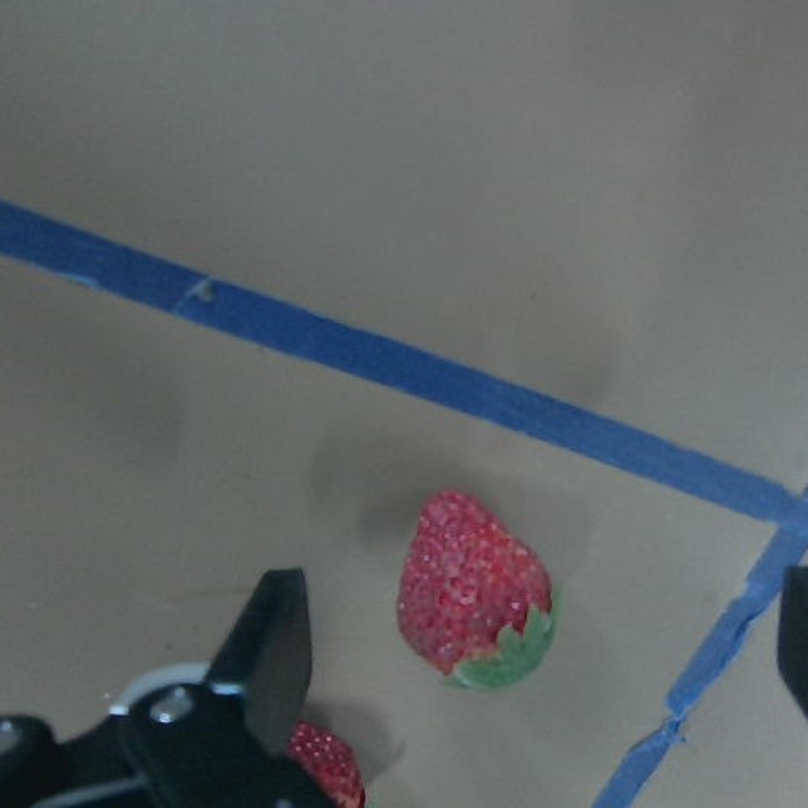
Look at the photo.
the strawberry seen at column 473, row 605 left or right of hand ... left
